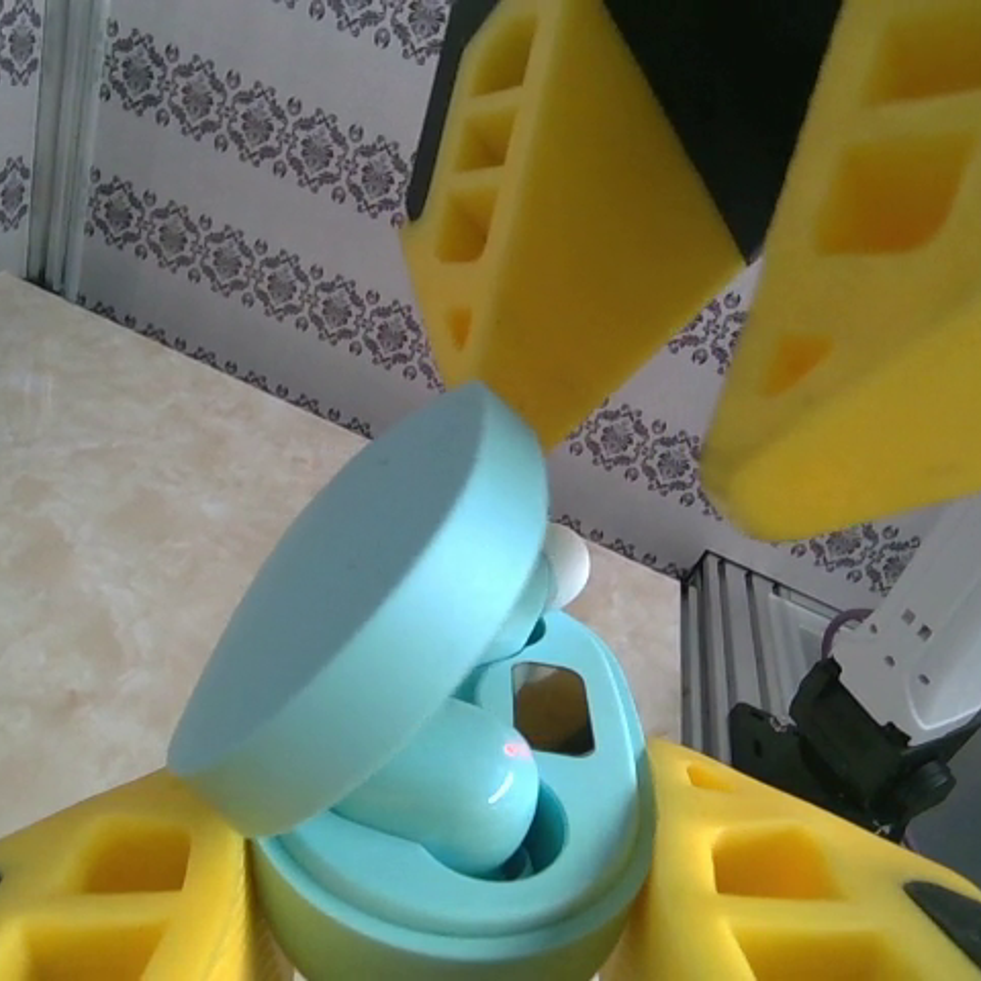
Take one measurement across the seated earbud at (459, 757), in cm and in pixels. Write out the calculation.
Real size: about 1.3 cm
Opposite edges: (419, 843), (482, 710)
Size in pixels = sqrt((482 - 419)^2 + (843 - 710)^2) = 147 px
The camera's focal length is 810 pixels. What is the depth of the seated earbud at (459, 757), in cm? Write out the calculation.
Distance = focal length * real size / size in pixels = 810 * 1.3 / 147 = 7.2 cm
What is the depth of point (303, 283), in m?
0.773
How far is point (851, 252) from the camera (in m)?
0.073
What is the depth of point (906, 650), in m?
0.413
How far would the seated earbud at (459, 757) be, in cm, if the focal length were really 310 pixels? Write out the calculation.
Distance = focal length * real size / size in pixels = 310 * 1.3 / 147 = 2.7 cm
